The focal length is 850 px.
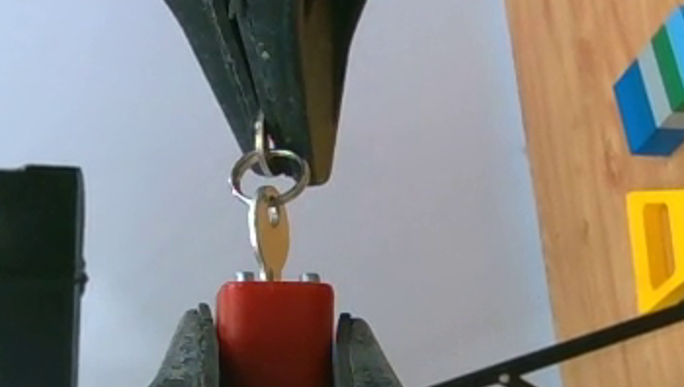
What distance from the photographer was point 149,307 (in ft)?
2.565

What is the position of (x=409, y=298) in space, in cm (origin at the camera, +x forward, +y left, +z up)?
(83.9, -6.5, -10.4)

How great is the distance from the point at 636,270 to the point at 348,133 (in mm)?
342

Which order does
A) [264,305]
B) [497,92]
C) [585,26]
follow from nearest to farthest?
[264,305] < [585,26] < [497,92]

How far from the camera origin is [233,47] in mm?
142

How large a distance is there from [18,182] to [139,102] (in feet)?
1.306

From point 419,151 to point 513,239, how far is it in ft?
0.438

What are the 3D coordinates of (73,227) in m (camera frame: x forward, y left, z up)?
(0.471, 0.153, -0.019)

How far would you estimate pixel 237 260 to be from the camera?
2.681ft

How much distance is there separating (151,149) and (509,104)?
391 mm

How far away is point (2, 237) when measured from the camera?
47.4 centimetres

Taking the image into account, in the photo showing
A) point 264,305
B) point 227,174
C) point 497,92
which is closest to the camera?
point 264,305

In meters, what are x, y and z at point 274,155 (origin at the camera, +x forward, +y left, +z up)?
(0.157, 0.013, 0.007)

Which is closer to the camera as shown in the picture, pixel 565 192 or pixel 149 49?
pixel 565 192

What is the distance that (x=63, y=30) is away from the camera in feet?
2.877

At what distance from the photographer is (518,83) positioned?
3.055 ft

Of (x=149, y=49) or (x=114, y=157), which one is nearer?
(x=114, y=157)

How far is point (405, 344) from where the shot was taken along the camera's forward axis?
0.819 metres

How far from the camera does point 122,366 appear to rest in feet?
2.482

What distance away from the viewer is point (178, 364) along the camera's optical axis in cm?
11.6

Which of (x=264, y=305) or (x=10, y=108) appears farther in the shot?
(x=10, y=108)

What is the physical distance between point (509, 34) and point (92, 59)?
0.454m

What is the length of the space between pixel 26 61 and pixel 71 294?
1.499 ft
